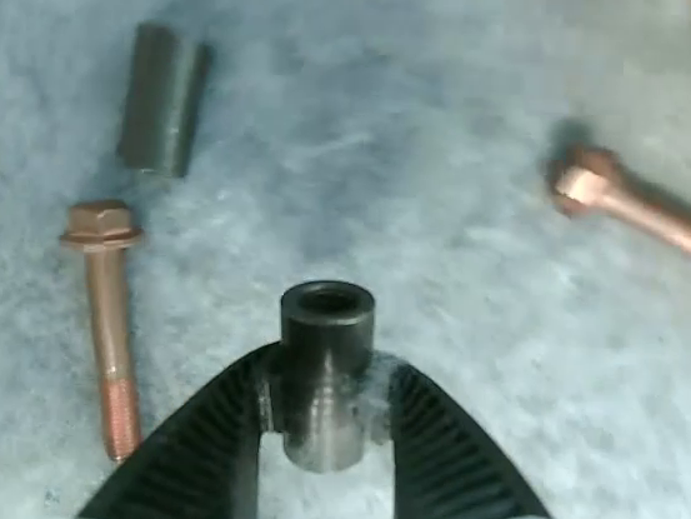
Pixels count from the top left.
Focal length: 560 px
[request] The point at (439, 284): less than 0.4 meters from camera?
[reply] Yes.
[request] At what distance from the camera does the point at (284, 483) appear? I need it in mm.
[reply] About 176 millimeters.
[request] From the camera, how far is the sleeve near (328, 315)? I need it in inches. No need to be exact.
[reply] About 4 inches.
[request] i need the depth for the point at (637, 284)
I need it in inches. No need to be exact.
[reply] About 7 inches.
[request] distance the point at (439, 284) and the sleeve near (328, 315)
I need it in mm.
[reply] About 67 millimeters.
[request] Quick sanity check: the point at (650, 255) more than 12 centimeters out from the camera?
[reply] Yes.
